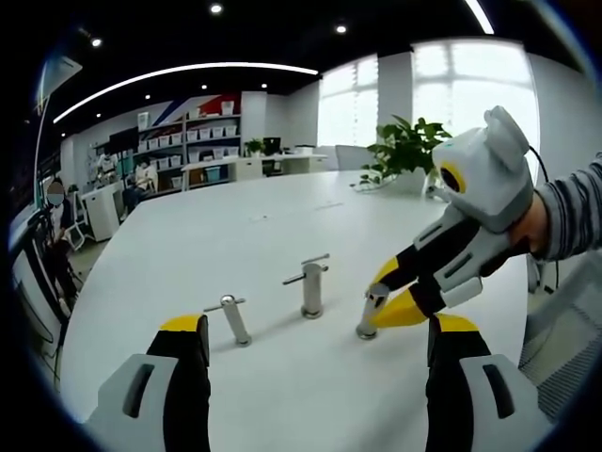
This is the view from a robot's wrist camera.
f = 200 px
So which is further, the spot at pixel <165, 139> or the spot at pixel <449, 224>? The spot at pixel <165, 139> is more distant.
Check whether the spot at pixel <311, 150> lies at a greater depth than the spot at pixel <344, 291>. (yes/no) Yes.
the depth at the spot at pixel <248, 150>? Around 3.03m.
